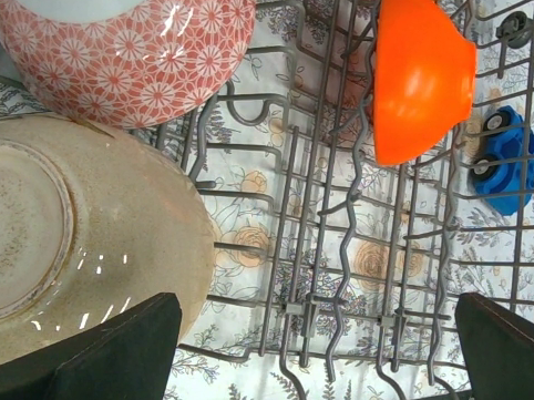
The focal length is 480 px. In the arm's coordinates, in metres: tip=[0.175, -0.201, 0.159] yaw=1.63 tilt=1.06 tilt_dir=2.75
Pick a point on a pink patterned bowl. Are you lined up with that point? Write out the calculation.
Pink patterned bowl: pixel (123, 37)
Where the gripper would land if it went straight down: (214, 282)
Offset right in the picture ≈ -0.042 m
Offset up in the picture ≈ 0.095 m
Picture right, in the arm's axes = (cos(yaw), sin(yaw)) = (cos(1.63), sin(1.63)) = (-0.059, 0.998)
Picture up, in the arm's axes = (-sin(yaw), cos(yaw)) = (-0.998, -0.059)
Move = offset right × picture right + offset up × picture up = -0.042 × (-0.059, 0.998) + 0.095 × (-0.998, -0.059) = (-0.092, -0.048) m
New position = tip + move = (0.175, -0.201) + (-0.092, -0.048) = (0.083, -0.249) m
Distance to move = √((-0.092)² + (-0.048)²) = 0.104 m
Lined up (within 0.02 m)? 0.104 ≥ 0.02, so no
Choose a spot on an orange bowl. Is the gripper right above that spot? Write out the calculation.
Orange bowl: pixel (427, 60)
Where the gripper would land if it went straight down: (214, 282)
Offset right in the picture ≈ 0.118 m
Offset up in the picture ≈ 0.122 m
Picture right, in the arm's axes = (cos(yaw), sin(yaw)) = (cos(1.63), sin(1.63)) = (-0.059, 0.998)
Picture up, in the arm's axes = (-sin(yaw), cos(yaw)) = (-0.998, -0.059)
Move = offset right × picture right + offset up × picture up = 0.118 × (-0.059, 0.998) + 0.122 × (-0.998, -0.059) = (-0.129, 0.111) m
New position = tip + move = (0.175, -0.201) + (-0.129, 0.111) = (0.046, -0.090) m
Distance to move = √((-0.129)² + 0.111²) = 0.170 m
Lined up (within 0.02 m)? 0.170 ≥ 0.02, so no
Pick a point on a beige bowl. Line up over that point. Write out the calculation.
Beige bowl: pixel (49, 225)
Where the gripper would land if it went straight down: (214, 282)
Offset right in the picture ≈ -0.068 m
Offset up in the picture ≈ 0.022 m
Picture right, in the arm's axes = (cos(yaw), sin(yaw)) = (cos(1.63), sin(1.63)) = (-0.059, 0.998)
Picture up, in the arm's axes = (-sin(yaw), cos(yaw)) = (-0.998, -0.059)
Move = offset right × picture right + offset up × picture up = -0.068 × (-0.059, 0.998) + 0.022 × (-0.998, -0.059) = (-0.018, -0.069) m
New position = tip + move = (0.175, -0.201) + (-0.018, -0.069) = (0.157, -0.270) m
Distance to move = √((-0.018)² + (-0.069)²) = 0.071 m
Already lined up (within 0.02 m)? 0.071 ≥ 0.02, so no
